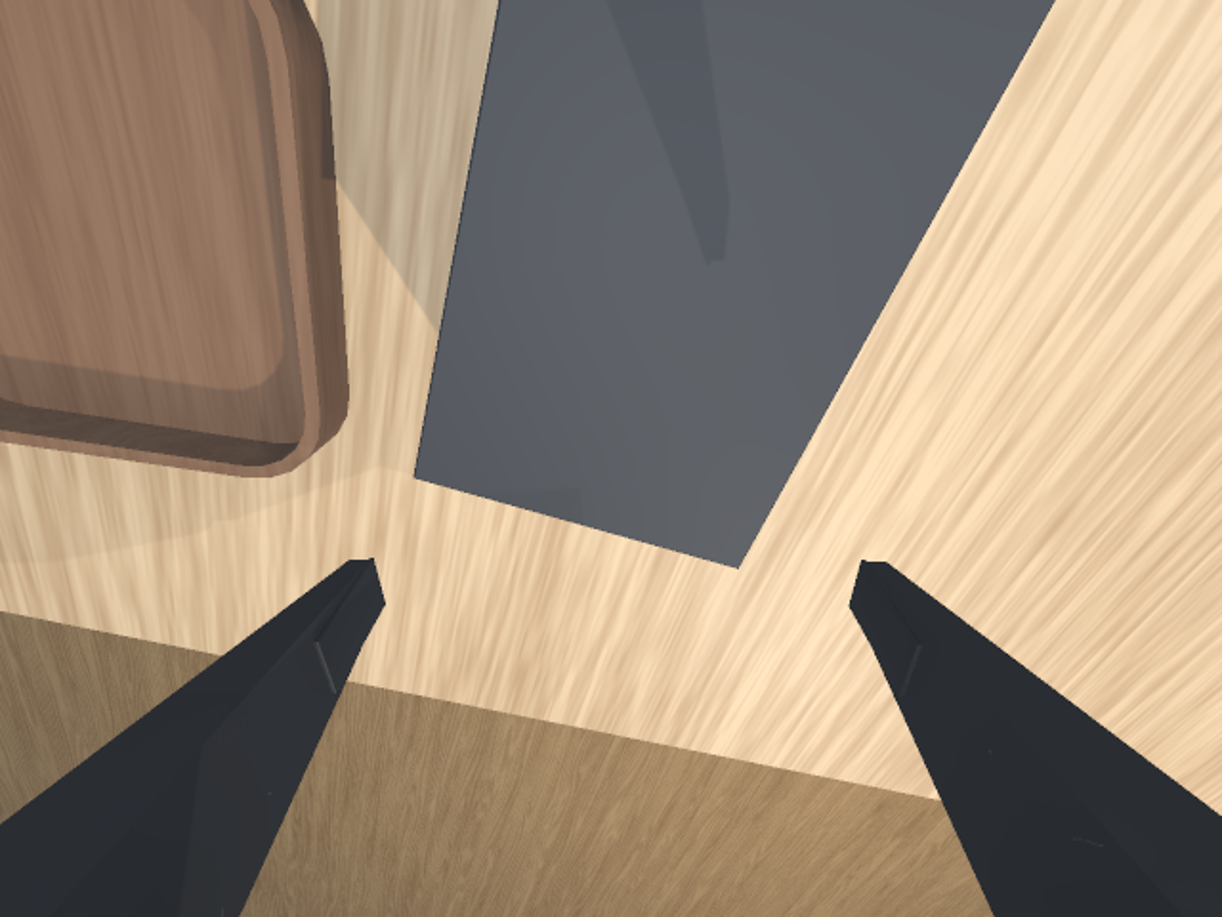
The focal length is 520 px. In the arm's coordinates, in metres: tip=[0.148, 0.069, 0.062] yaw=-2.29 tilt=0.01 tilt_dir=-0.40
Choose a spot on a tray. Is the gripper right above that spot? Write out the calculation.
Tray: pixel (168, 234)
Where the gripper would land: (616, 468)
Error right in the image ≈ -0.178 m
Error up in the image ≈ 0.064 m
Image right, in the arm's axes = (cos(yaw), sin(yaw)) = (cos(-2.29), sin(-2.29)) = (-0.659, -0.752)
Image up, in the arm's axes = (-sin(yaw), cos(yaw)) = (0.752, -0.659)
Move = error right × image right + error up × image up = -0.178 × (-0.659, -0.752) + 0.064 × (0.752, -0.659) = (0.165, 0.092) m
New position = tip + move = (0.148, 0.069) + (0.165, 0.092) = (0.313, 0.161) m
Length of the move = √(0.165² + 0.092²) = 0.189 m
Lined up (within 0.02 m)? 0.189 ≥ 0.02, so no
